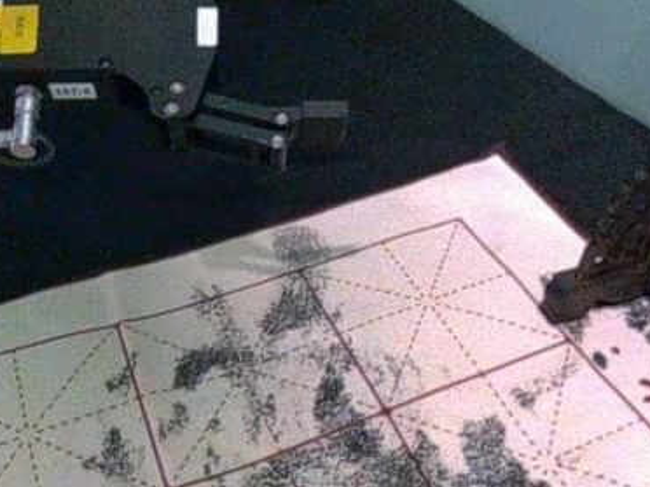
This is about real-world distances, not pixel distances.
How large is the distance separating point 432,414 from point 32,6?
236 millimetres

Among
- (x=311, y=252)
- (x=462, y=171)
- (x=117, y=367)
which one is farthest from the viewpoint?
(x=462, y=171)

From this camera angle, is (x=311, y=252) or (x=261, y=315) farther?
(x=311, y=252)

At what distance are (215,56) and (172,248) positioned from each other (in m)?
0.135

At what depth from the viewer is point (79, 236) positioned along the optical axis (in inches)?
15.32

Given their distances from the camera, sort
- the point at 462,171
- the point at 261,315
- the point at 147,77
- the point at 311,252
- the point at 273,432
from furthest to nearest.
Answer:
the point at 462,171, the point at 311,252, the point at 261,315, the point at 273,432, the point at 147,77

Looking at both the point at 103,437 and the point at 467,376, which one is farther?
the point at 467,376

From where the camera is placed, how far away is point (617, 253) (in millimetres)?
319

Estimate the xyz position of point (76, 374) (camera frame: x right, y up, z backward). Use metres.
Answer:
(-0.116, -0.061, -0.316)

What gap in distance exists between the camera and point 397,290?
0.353 meters

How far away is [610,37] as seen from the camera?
1.541ft

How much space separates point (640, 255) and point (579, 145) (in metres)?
0.137

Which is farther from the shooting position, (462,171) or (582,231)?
(462,171)

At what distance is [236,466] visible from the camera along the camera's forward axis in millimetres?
279

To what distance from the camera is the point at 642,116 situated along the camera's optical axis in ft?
1.499

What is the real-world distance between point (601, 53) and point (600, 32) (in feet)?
0.045

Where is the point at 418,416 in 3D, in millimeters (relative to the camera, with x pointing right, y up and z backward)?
(41, -76, -295)

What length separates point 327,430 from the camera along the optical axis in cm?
29.1

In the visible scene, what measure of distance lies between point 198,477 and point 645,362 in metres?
0.207

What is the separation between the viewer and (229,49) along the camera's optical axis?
554mm

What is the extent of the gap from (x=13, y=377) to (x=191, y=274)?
0.101 m

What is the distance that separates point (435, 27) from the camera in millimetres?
573

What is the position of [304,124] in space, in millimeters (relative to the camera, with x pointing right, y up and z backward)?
(-8, 46, -273)
